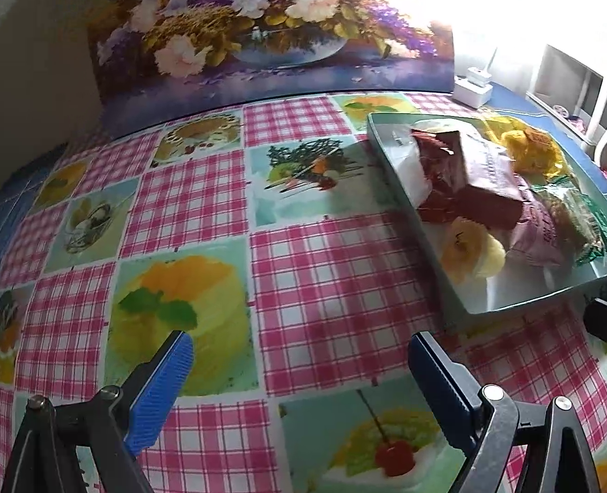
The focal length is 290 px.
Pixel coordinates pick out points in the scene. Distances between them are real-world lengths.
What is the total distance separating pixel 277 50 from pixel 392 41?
182 millimetres

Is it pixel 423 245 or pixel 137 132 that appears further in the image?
pixel 137 132

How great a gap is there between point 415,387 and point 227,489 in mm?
122

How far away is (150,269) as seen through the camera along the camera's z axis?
20.7 centimetres

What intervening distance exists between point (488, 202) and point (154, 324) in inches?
9.07

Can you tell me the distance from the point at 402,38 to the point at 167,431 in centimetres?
55.1

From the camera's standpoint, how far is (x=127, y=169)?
30.6 centimetres

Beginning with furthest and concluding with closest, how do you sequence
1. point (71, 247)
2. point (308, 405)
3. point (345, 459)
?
point (71, 247) → point (308, 405) → point (345, 459)

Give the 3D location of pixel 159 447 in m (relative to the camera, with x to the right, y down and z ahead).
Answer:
(-0.086, 0.120, 0.122)

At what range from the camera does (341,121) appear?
32.9 centimetres

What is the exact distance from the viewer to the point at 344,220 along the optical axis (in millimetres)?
225

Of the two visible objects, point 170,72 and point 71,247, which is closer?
point 71,247

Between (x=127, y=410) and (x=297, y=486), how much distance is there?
0.349ft

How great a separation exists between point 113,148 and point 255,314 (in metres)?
0.38

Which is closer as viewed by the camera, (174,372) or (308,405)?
(174,372)

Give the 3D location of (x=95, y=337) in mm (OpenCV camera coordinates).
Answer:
(-161, 70, 169)

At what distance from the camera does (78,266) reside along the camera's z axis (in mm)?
214

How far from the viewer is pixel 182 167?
291 millimetres

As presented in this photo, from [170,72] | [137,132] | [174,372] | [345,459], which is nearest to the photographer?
[174,372]

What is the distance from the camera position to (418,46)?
1.163ft

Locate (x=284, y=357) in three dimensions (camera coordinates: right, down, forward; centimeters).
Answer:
(-1.1, 6.6, 16.0)

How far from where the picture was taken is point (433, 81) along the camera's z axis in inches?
15.43

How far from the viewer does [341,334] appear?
16.7 cm
